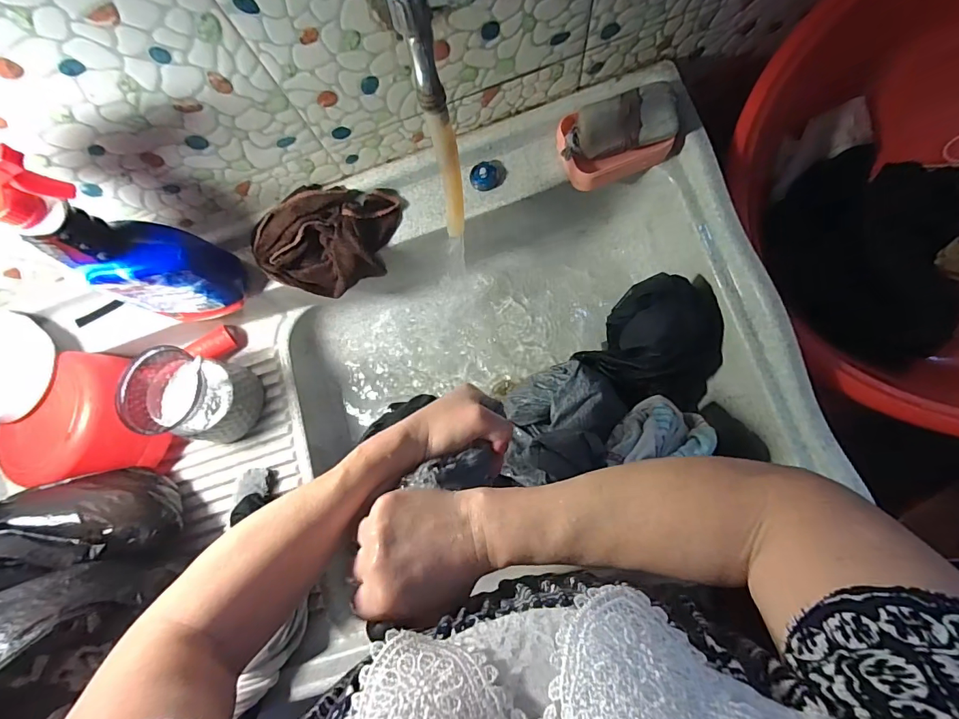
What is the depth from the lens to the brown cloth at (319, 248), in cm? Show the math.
Edge pixels: (251, 235), (394, 235)
Real span parallel to the image plane ≈ 18.1 cm
Span in pixels = 394 - 251 = 143 px
Focal length ≈ 440 px
Depth = focal length · real span / span in pixels = 440 · 18.1 / 143 = 55.7 cm
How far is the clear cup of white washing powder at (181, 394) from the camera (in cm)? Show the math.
Edge pixels: (117, 388), (264, 405)
Real span parallel to the image plane ≈ 18.7 cm
Span in pixels = √((264 - 117)² + (405 - 388)²) = 148 px
Depth = focal length · real span / span in pixels = 440 · 18.7 / 148 = 55.6 cm
